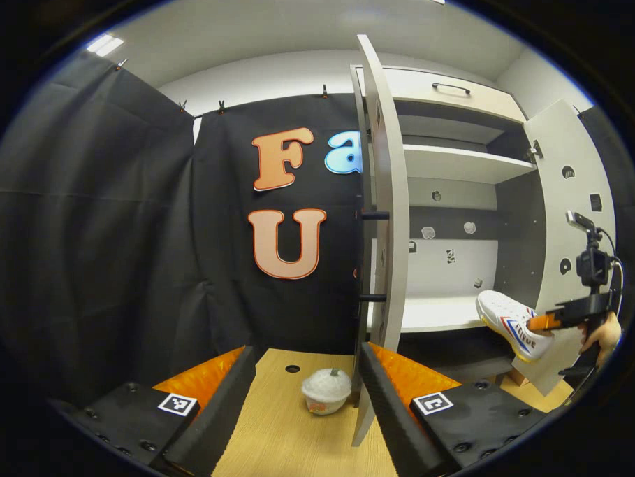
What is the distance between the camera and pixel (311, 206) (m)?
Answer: 0.807 metres
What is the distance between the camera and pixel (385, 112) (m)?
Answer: 0.192 metres
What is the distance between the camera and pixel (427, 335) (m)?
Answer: 0.604 metres
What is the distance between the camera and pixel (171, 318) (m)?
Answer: 0.603 metres
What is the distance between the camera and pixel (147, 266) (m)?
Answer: 0.569 metres
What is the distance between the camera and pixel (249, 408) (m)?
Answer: 0.410 metres
